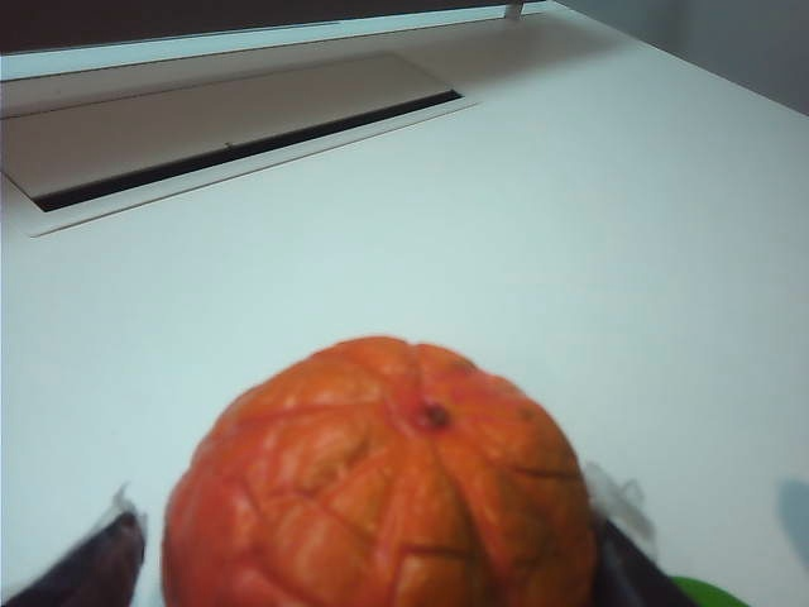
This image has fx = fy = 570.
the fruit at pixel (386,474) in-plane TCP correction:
Right by 5 mm and up by 22 mm
